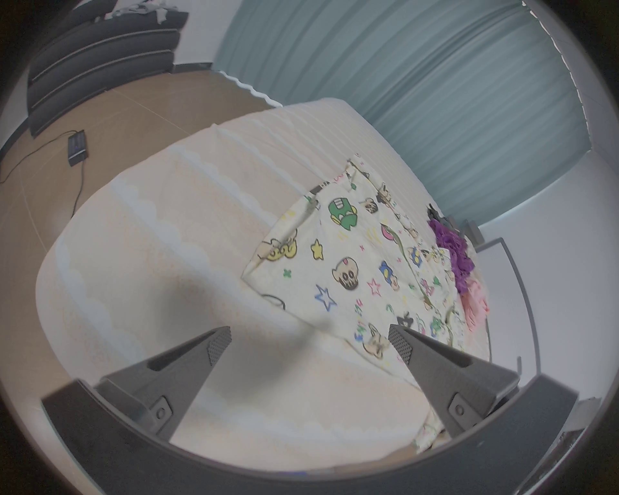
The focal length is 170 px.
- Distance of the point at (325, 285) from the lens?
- 6.4 inches.
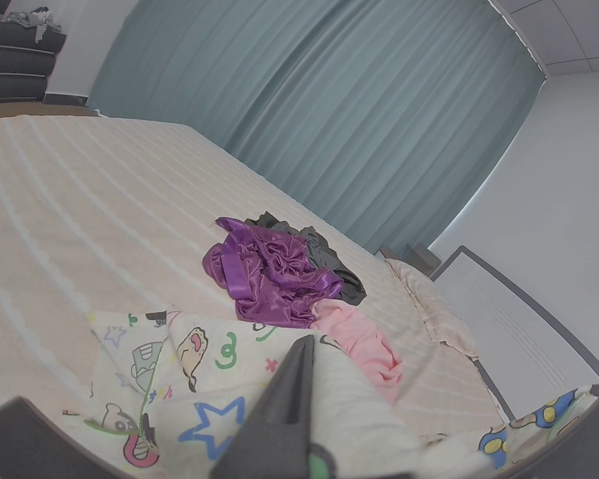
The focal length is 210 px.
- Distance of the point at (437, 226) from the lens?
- 62.4 inches.
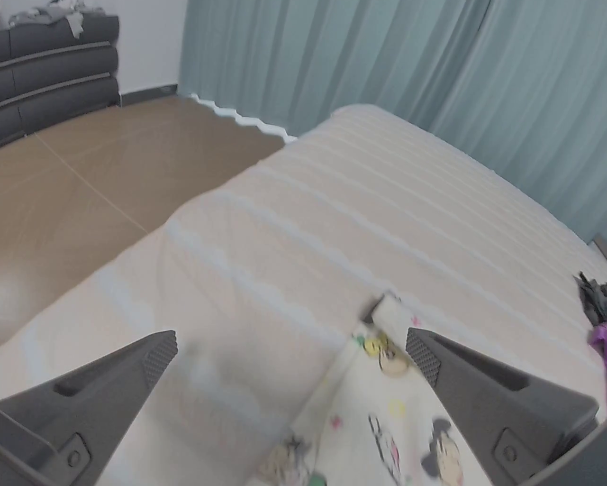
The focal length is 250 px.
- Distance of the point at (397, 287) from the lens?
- 9.3 inches.
